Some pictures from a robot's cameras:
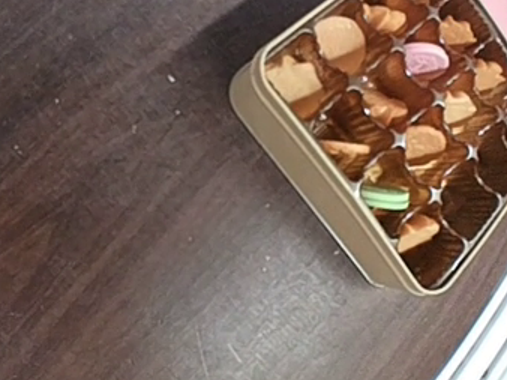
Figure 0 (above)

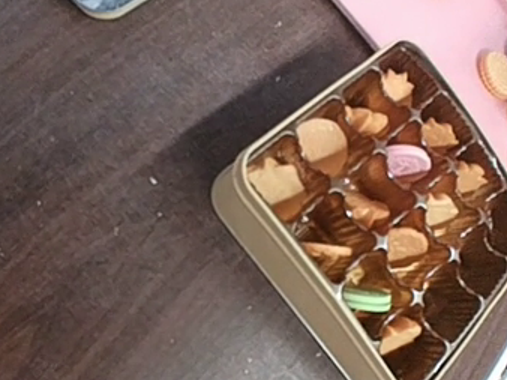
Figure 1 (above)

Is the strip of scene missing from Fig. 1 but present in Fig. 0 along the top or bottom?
bottom
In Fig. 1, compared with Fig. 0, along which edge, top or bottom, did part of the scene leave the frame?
bottom
